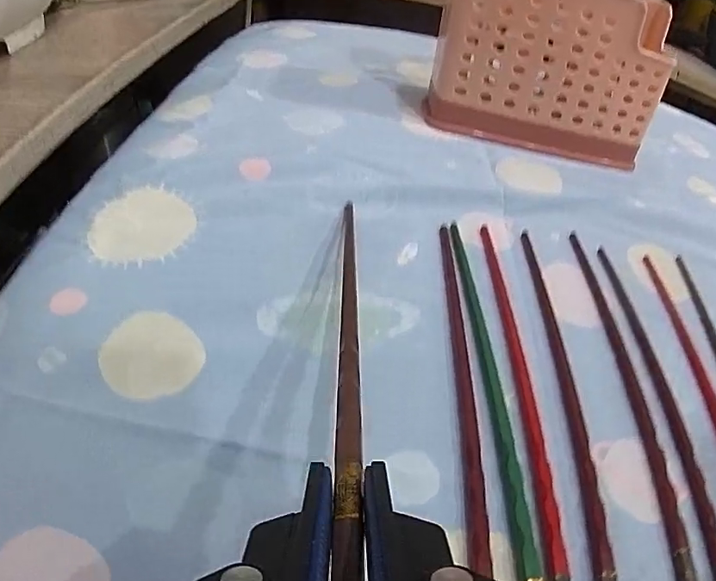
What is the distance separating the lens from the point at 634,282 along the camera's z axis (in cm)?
29.2

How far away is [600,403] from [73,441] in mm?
231

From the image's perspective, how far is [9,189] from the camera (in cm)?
21.3

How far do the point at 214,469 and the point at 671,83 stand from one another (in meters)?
0.805

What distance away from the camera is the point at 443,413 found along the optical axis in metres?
0.213

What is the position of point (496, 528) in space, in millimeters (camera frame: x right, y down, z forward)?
(53, 88, 179)

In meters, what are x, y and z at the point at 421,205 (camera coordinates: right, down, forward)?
(0.038, -0.051, 0.313)

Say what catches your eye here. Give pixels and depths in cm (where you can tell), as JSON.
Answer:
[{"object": "brown chopstick", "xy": [346, 384]}, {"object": "desk", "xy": [45, 401], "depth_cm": 19.1}]

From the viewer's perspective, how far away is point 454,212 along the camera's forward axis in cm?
31.3

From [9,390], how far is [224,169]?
18.4 cm

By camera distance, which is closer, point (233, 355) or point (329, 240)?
point (233, 355)

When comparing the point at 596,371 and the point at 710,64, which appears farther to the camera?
the point at 710,64

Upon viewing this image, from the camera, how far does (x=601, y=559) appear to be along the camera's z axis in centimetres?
16.8

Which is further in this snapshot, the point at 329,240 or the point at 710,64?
the point at 710,64

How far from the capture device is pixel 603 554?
17.0cm

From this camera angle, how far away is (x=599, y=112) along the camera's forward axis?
1.207 feet

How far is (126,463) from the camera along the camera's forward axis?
179mm

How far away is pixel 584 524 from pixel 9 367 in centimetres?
25.5
